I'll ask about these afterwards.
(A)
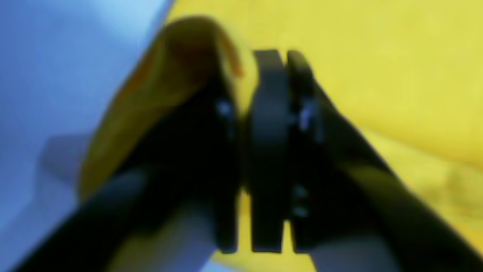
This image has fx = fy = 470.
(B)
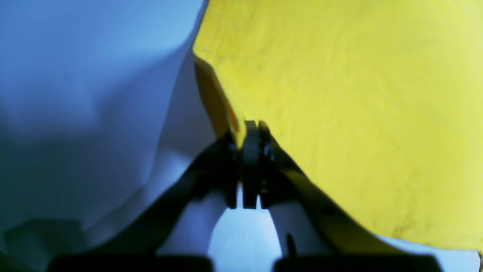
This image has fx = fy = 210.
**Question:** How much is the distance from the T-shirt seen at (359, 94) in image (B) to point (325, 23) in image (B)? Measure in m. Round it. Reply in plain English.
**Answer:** Straight-line distance, the T-shirt seen at (359, 94) in image (B) to point (325, 23) in image (B): 0.08 m.

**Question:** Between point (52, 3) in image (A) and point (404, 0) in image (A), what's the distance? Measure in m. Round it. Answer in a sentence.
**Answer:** The direct distance between point (52, 3) in image (A) and point (404, 0) in image (A) works out to 0.15 m.

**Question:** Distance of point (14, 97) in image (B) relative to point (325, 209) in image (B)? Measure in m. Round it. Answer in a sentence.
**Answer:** The segment joining point (325, 209) in image (B) and point (14, 97) in image (B) has a length of 0.20 m.

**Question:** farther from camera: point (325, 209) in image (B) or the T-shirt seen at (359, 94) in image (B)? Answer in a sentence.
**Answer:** When point (325, 209) in image (B) and the T-shirt seen at (359, 94) in image (B) are compared by camera distance, the farther is the T-shirt seen at (359, 94) in image (B).

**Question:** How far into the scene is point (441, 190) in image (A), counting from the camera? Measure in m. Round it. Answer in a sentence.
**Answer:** The camera sees point (441, 190) in image (A) at a depth of 0.19 m.

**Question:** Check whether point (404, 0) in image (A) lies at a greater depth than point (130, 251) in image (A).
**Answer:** yes

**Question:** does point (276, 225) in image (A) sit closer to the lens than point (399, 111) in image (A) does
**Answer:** yes

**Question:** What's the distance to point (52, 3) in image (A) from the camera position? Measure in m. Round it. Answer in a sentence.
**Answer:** Along the camera's viewing axis, point (52, 3) in image (A) is 0.18 m out.

